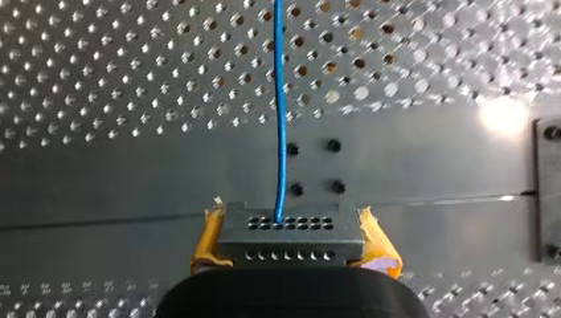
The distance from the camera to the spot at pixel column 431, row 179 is 10.8 inches.
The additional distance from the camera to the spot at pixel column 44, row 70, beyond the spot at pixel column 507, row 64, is 2.1 inches.
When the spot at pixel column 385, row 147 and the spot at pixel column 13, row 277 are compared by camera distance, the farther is the spot at pixel column 13, row 277.
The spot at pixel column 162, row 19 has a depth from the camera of 11.3 inches.
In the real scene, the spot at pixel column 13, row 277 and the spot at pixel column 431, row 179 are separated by 13.9 inches, point to point.
